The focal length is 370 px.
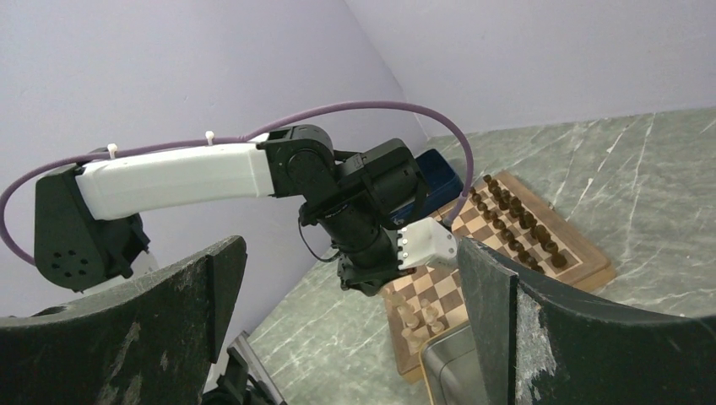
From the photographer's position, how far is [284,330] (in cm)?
73.9

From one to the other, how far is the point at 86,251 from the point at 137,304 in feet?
1.146

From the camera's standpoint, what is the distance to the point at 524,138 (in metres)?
0.751

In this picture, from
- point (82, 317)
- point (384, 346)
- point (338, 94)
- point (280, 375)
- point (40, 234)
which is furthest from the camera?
point (338, 94)

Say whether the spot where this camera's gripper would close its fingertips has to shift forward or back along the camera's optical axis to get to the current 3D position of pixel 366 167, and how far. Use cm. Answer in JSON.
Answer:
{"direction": "forward", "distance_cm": 23.3}

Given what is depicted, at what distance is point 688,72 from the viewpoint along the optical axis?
52.2 cm

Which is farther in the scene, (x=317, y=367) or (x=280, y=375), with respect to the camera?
(x=280, y=375)

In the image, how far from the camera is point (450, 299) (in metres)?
0.509

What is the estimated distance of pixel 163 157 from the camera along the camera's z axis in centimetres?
35.2

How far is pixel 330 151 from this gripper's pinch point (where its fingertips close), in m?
0.232

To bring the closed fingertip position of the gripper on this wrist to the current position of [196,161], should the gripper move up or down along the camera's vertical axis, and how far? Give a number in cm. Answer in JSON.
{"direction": "up", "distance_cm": 5.6}

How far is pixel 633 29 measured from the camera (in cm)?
53.1

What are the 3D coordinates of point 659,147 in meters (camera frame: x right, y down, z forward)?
(0.429, -0.078, 0.526)

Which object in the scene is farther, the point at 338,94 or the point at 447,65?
the point at 338,94

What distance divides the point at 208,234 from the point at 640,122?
0.823 metres

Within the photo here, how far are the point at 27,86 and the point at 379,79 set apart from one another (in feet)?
2.355

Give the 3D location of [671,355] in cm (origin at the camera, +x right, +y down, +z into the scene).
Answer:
(4.0, 2.0, 4.8)

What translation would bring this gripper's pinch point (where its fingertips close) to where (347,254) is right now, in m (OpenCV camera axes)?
(-0.014, 0.044, 0.283)

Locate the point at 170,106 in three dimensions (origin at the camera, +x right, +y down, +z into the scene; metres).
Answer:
(-0.387, -0.187, 0.723)

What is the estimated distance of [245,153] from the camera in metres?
0.351

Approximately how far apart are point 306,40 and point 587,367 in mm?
913

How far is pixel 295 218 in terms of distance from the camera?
0.868 m

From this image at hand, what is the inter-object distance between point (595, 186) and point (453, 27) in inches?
16.70

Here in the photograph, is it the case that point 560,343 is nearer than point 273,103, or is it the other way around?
point 560,343

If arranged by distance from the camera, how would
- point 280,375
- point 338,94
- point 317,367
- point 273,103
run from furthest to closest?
point 338,94 → point 273,103 → point 280,375 → point 317,367

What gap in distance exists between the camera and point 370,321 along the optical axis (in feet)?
2.005

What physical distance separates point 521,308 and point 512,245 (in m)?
0.453
